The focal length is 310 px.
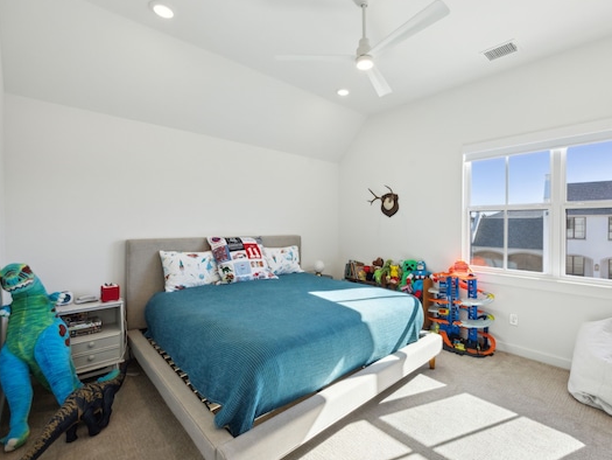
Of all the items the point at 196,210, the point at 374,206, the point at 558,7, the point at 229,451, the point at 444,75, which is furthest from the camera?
the point at 374,206

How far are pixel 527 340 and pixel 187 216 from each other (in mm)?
3679

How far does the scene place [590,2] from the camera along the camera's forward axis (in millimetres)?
1911

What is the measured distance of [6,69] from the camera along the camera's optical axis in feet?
8.03

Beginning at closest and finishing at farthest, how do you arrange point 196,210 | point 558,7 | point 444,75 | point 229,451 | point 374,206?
point 229,451 < point 558,7 < point 444,75 < point 196,210 < point 374,206

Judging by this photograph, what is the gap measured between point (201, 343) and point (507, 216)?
10.0 feet

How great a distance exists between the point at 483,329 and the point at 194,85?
3.83 meters

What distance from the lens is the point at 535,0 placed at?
192 cm

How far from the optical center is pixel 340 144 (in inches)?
177

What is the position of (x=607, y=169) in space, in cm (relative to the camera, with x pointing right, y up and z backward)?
(262, 52, -242)

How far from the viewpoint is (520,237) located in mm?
2936

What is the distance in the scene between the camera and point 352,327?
1984 mm

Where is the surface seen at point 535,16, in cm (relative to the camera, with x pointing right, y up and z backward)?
(169, 156, -207)

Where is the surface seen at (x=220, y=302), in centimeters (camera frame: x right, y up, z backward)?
(-64, -56, -244)

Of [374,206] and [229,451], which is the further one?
[374,206]

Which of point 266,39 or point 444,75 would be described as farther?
point 444,75

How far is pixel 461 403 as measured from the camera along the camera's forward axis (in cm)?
214

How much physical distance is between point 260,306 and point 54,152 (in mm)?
2176

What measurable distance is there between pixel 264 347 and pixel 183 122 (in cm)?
266

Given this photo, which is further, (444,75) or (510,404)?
(444,75)

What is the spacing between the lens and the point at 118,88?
111 inches

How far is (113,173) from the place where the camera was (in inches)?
119

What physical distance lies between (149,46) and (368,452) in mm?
3327
